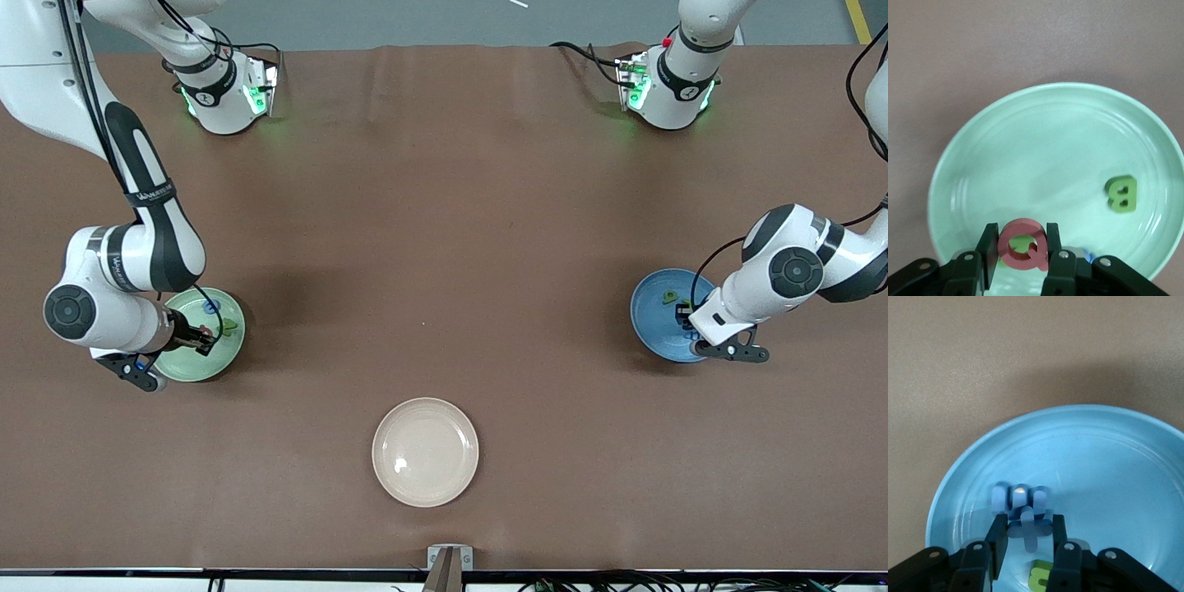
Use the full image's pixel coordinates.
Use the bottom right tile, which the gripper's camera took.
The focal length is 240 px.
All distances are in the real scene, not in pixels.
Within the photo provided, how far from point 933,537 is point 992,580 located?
5.9 centimetres

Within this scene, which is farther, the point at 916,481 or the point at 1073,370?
the point at 916,481

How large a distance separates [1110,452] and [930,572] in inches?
4.62

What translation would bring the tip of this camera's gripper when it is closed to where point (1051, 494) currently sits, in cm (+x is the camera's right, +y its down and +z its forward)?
(1.6, -2.9, 0.2)

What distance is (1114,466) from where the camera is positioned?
15.6cm

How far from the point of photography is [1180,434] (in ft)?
0.413

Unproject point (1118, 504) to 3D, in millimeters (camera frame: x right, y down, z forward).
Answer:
(57, 42, 163)

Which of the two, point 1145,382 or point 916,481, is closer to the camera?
point 1145,382

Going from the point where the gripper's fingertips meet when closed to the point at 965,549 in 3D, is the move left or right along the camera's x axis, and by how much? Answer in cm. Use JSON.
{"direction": "left", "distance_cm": 3.0}

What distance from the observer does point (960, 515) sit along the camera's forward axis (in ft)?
0.549

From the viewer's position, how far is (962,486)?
15.9cm

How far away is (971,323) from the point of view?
150 millimetres

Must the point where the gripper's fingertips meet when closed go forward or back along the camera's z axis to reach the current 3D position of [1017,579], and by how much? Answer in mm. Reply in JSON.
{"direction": "forward", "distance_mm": 19}

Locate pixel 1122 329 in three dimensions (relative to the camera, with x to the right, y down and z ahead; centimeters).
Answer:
(5.2, -7.0, 14.3)

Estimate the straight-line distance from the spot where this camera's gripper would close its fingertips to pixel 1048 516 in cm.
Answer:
1.9

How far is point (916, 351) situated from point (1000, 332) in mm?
56

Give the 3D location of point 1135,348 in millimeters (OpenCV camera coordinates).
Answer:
(61, -59, 145)

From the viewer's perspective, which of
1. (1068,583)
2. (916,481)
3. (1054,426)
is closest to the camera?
(1068,583)

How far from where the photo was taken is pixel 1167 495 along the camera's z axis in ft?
0.514

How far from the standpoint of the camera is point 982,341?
15.2 centimetres

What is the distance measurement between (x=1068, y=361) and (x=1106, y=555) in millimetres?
113

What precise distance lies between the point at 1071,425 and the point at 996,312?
83 mm

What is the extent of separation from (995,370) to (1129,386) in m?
0.087

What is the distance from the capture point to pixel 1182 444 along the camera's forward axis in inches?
5.12

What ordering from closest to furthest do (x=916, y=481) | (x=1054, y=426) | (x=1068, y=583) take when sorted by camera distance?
(x=1068, y=583) < (x=1054, y=426) < (x=916, y=481)

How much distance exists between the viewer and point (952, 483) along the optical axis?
0.490 feet

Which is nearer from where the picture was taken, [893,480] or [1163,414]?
[1163,414]
